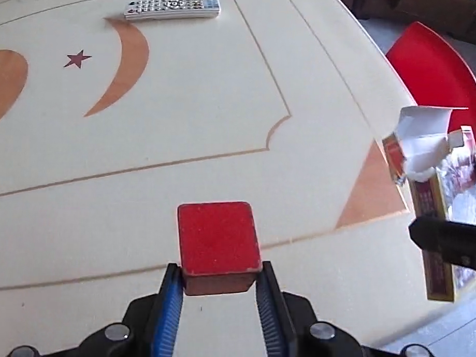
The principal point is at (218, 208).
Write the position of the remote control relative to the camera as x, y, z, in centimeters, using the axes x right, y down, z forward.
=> [-7.1, -27.5, 40.4]
